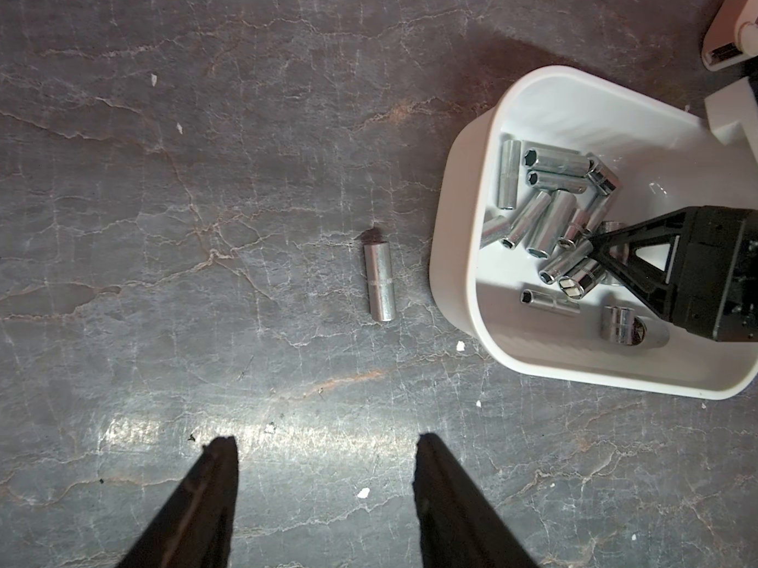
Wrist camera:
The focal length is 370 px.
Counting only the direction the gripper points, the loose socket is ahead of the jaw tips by 0.140 m.
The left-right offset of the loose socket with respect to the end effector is 0.035 m to the right.
